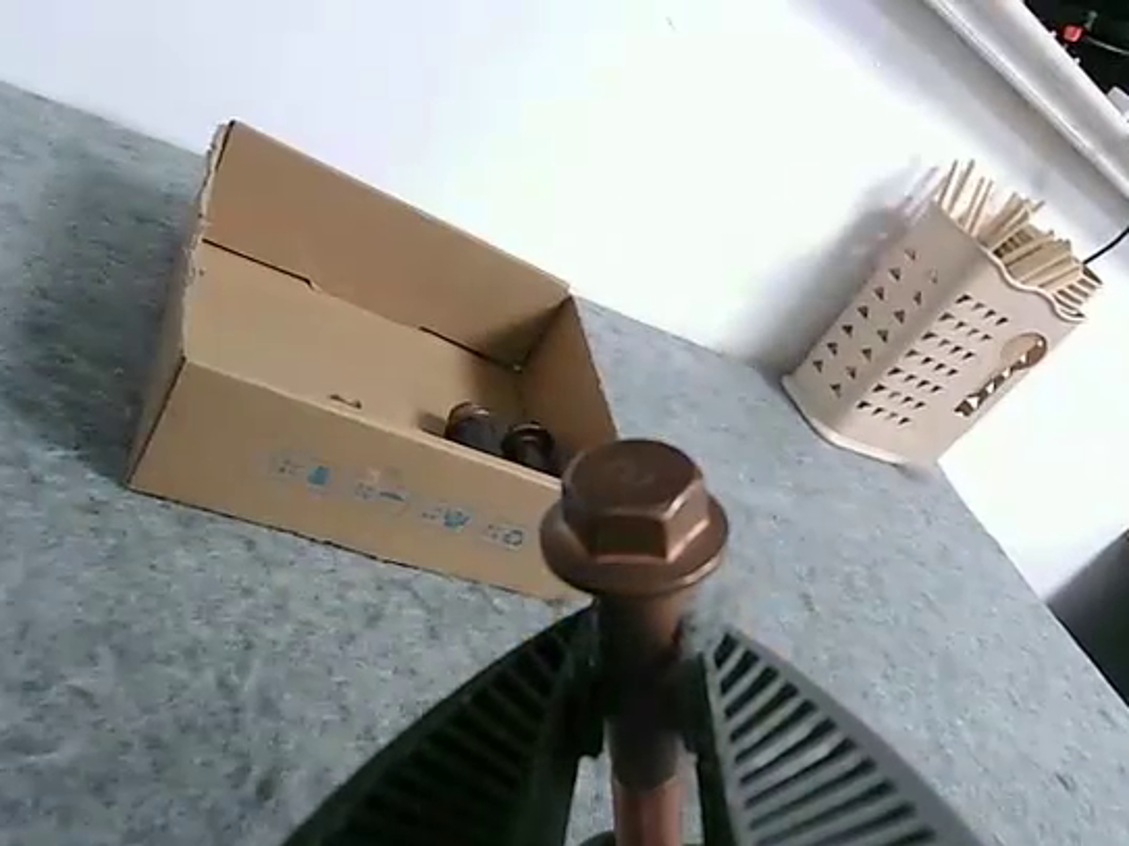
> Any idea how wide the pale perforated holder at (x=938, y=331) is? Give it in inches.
6.1
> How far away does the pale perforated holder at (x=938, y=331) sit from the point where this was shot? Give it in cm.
62.1
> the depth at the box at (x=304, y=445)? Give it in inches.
10.5
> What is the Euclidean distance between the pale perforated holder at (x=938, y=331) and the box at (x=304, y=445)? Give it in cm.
46.5
